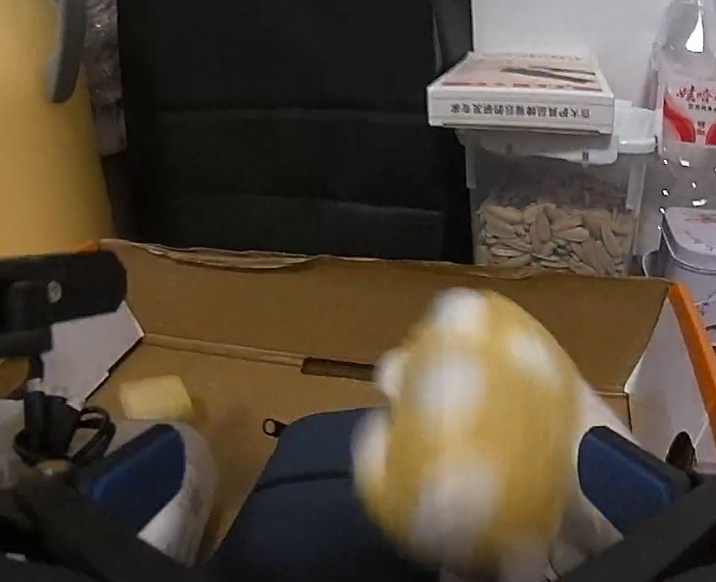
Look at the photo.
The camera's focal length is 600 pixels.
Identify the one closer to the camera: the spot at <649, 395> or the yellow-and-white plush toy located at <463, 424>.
the yellow-and-white plush toy located at <463, 424>
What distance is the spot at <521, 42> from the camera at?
418 mm
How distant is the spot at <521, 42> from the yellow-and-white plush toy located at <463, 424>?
381 mm
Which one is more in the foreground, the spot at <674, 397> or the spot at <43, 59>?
the spot at <674, 397>
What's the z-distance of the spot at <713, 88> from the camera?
335 mm
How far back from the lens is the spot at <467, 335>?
130 mm
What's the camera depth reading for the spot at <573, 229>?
334 mm
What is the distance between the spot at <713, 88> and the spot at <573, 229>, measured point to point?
149 mm
